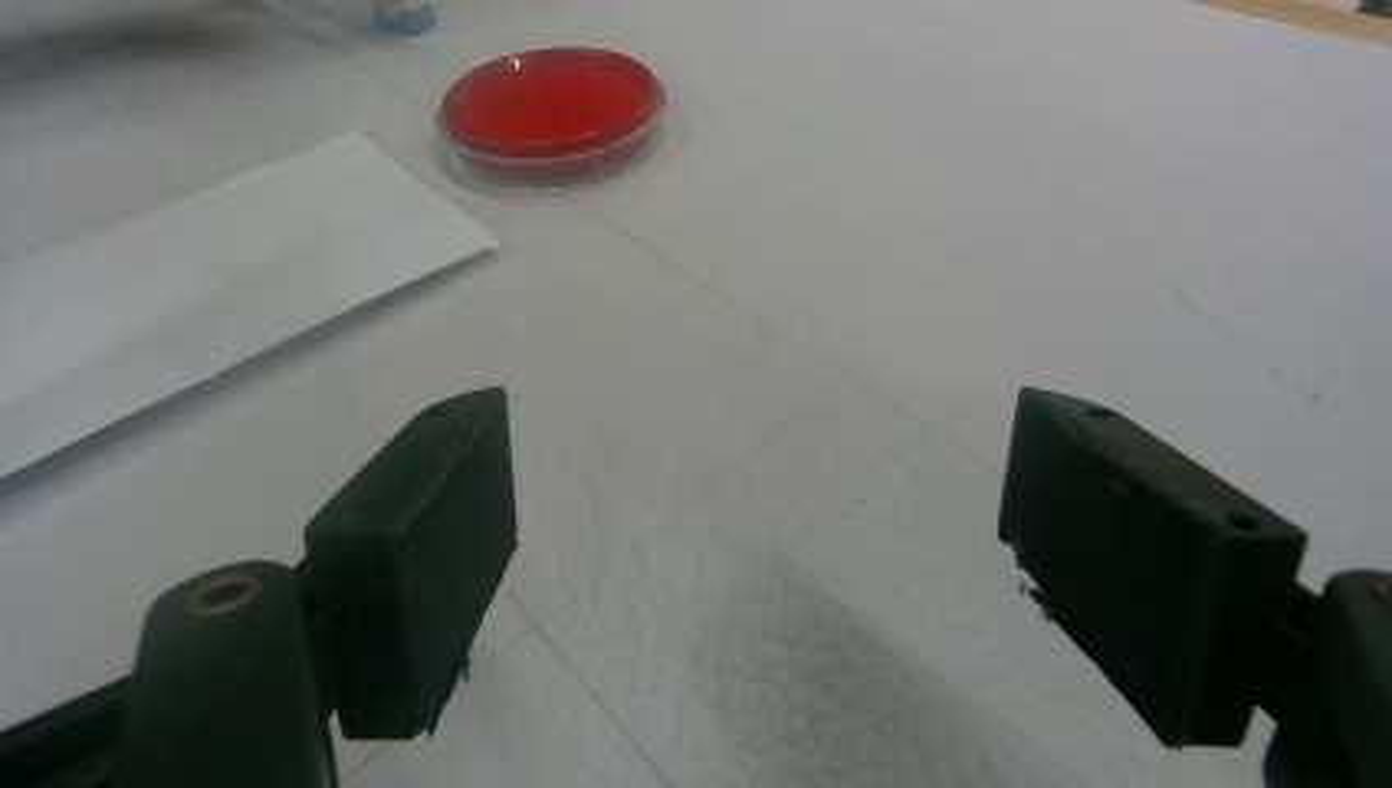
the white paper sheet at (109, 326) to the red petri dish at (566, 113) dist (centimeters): 15
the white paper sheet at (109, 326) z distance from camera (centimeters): 20
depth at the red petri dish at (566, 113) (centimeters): 24
